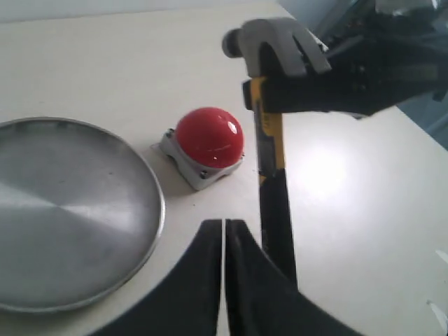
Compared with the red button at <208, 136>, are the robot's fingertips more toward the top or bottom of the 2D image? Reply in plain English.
The robot's fingertips are nearer the bottom of the 2D image than the red button at <208, 136>.
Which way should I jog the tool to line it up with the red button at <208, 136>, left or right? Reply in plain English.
Left, no doubt.
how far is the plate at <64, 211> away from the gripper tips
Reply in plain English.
0.27 metres away.
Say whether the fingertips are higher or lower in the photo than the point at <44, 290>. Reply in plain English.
The fingertips are higher in the photo.
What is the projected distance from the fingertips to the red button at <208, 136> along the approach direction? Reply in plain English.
0.28 metres or so.
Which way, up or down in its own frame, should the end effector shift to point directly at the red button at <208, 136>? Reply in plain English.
It's down.
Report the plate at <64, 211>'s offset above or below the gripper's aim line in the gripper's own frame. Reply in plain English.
Shift 0.10 metres down.
